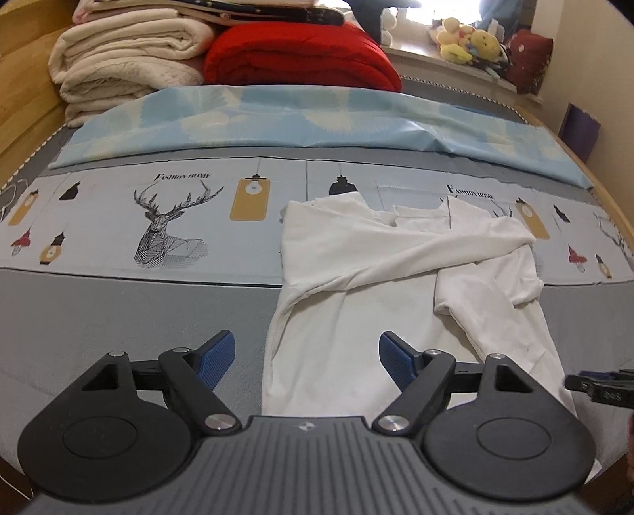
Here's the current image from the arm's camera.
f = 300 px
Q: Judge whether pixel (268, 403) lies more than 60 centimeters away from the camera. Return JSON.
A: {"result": false}
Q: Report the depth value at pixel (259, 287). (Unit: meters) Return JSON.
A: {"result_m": 0.395}
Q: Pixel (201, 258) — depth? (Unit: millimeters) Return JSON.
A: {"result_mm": 422}
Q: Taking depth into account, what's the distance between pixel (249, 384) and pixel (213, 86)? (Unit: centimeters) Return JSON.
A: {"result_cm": 75.8}
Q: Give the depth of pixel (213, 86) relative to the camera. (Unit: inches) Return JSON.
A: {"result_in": 26.9}
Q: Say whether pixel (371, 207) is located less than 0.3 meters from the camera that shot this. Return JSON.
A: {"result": false}
